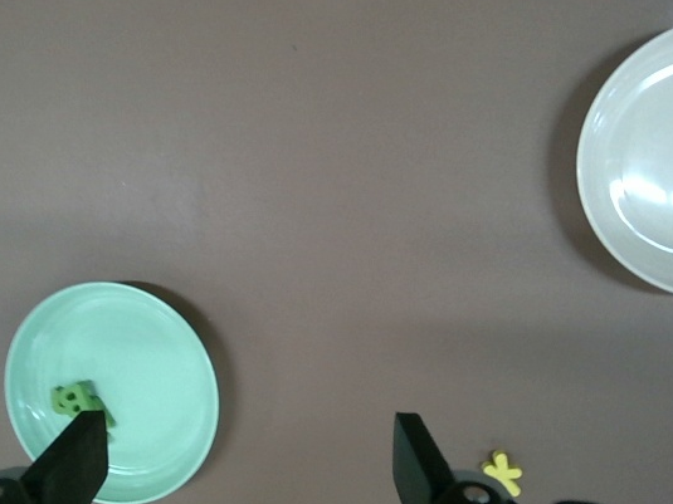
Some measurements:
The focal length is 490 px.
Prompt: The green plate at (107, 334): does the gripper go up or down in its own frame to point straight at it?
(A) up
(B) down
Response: (B) down

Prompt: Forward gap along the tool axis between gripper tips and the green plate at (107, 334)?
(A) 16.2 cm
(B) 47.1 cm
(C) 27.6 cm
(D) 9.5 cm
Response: (C) 27.6 cm

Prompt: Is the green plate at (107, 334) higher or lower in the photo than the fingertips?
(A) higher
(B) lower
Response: (A) higher

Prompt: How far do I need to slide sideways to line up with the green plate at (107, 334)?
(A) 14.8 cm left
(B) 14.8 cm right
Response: (A) 14.8 cm left

